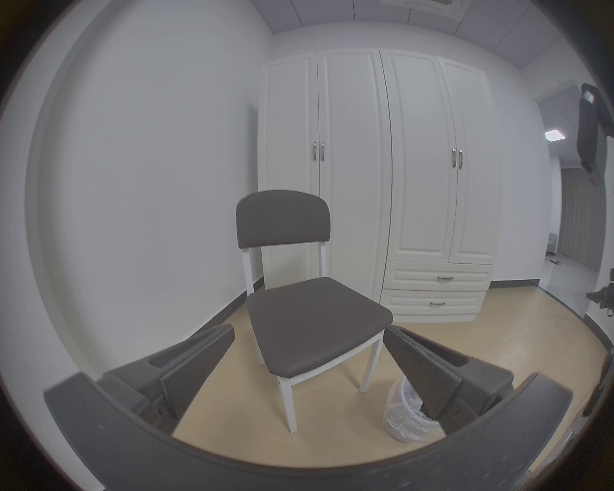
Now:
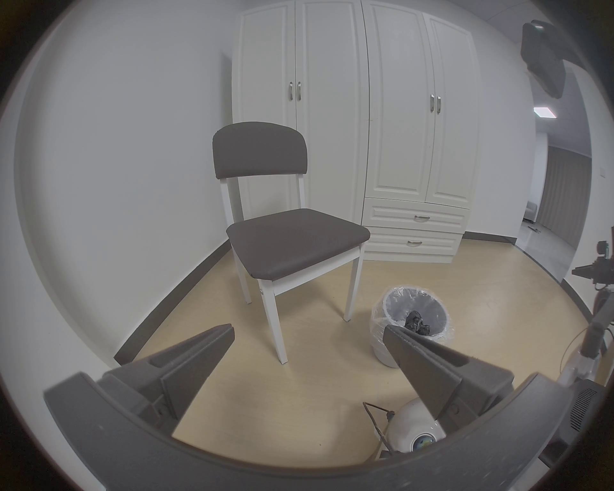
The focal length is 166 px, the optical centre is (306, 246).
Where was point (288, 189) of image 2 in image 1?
[309, 250]
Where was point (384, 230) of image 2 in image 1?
[406, 292]
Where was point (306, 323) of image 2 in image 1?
[320, 392]
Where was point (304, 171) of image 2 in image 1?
[327, 239]
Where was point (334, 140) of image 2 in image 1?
[357, 202]
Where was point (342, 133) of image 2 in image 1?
[364, 195]
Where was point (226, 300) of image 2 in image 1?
[239, 357]
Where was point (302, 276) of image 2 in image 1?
[320, 367]
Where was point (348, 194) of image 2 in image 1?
[370, 257]
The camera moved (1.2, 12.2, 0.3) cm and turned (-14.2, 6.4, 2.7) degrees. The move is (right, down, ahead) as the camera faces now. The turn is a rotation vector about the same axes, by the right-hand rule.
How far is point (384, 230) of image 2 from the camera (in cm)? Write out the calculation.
In image 1: (406, 292)
Lens distortion: too large to triangulate
Depth: about 101.4 cm
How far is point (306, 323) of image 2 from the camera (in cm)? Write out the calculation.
In image 1: (320, 392)
Lens distortion: too large to triangulate
Depth: about 70.1 cm
